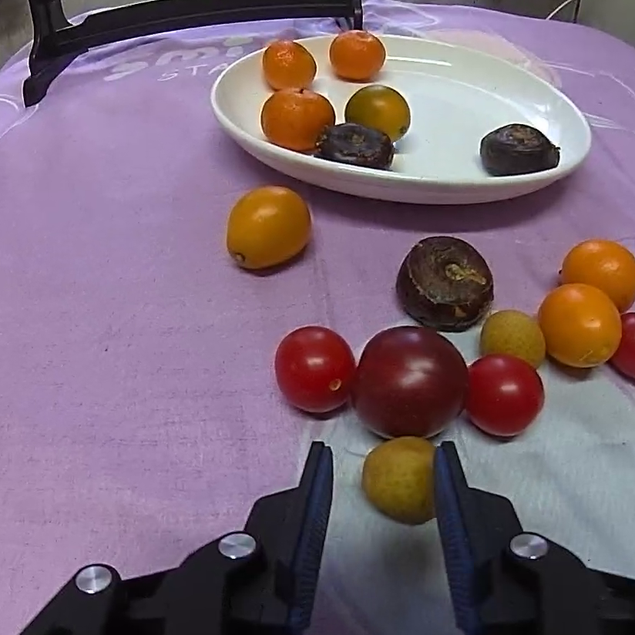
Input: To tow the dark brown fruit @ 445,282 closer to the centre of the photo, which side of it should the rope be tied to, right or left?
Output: Left.
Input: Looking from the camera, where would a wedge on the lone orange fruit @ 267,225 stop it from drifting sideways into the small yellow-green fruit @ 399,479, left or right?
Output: Right.
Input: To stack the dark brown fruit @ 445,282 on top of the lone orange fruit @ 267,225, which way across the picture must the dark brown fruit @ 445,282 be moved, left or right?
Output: Left.
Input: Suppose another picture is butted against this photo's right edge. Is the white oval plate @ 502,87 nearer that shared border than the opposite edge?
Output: Yes.
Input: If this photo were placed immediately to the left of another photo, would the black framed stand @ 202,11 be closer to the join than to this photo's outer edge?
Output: No.
